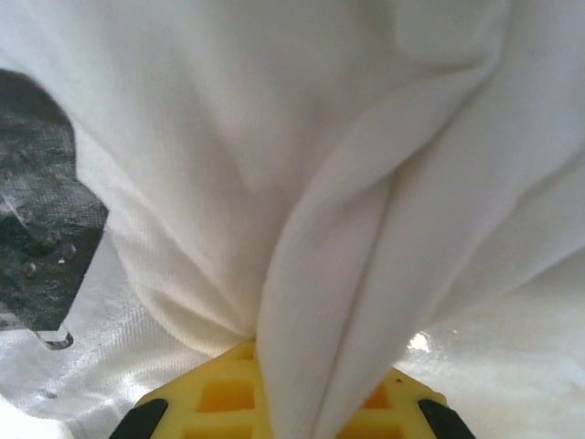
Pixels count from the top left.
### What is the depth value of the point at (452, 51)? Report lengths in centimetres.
The depth is 7.0 cm.

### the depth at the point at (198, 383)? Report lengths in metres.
Estimated at 0.069 m.

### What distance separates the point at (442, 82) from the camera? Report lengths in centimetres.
7.3 cm from the camera.

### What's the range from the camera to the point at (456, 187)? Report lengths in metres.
Maybe 0.076 m.

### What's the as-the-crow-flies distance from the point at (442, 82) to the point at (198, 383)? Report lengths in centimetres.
~7.7 cm

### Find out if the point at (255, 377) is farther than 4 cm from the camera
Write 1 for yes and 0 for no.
1

